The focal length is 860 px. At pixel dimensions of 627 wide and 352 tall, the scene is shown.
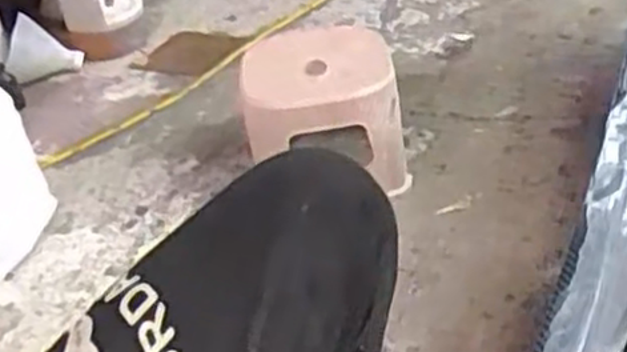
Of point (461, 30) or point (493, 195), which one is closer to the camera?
point (493, 195)

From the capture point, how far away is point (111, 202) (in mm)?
1417

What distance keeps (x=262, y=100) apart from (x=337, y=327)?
0.726 metres

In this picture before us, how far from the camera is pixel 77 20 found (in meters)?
1.869

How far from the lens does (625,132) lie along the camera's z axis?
78.4cm

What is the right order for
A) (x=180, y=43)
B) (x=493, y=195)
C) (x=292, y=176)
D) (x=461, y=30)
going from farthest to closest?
(x=180, y=43), (x=461, y=30), (x=493, y=195), (x=292, y=176)

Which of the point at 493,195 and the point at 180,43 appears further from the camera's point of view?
the point at 180,43

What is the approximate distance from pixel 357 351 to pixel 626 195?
0.978ft

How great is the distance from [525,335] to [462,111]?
54.4 cm

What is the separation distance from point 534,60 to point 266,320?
117.0 cm

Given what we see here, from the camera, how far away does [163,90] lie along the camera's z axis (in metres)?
1.725

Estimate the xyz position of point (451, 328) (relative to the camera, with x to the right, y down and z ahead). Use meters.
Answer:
(0.168, 0.185, 1.037)

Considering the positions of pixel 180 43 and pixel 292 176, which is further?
pixel 180 43

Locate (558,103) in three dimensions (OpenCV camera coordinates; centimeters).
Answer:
(40.7, -12.1, 139.1)

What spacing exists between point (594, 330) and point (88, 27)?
1.494 meters

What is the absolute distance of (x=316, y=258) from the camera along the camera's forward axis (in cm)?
52.8

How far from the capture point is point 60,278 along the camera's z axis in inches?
50.47

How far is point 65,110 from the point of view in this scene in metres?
1.750

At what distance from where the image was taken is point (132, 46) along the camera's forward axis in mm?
1875

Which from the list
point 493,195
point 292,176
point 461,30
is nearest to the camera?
point 292,176

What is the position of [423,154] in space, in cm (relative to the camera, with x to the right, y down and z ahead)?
(17.8, -3.5, 137.4)

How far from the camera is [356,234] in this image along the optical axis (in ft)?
1.792

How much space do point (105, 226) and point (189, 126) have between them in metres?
0.305
